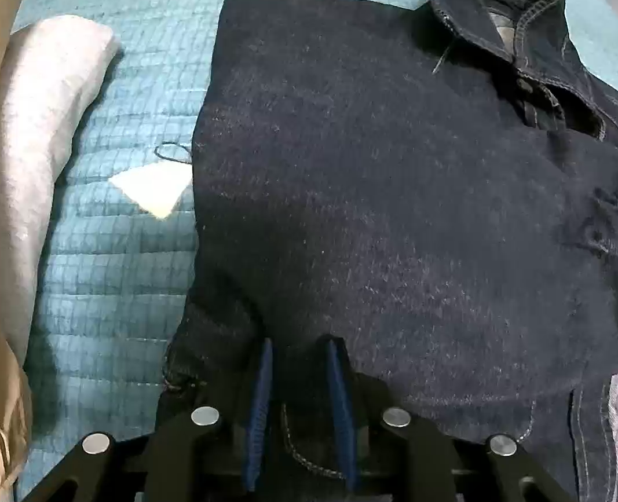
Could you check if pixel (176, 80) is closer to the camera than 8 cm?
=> no
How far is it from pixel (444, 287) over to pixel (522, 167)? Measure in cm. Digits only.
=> 9.1
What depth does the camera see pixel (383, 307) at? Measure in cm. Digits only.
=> 13.2
